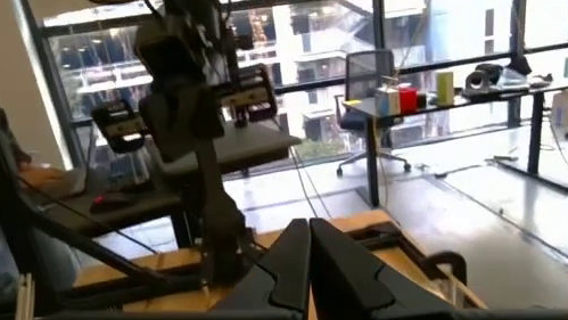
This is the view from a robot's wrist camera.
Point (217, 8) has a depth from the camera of forty-one centimetres.
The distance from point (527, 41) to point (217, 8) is four hundred seventy-four centimetres.
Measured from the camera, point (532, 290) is one hundred eighty centimetres away.
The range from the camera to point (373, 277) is seven centimetres.
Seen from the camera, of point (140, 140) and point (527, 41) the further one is point (527, 41).
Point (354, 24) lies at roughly three hundred sixty-five centimetres from the camera.
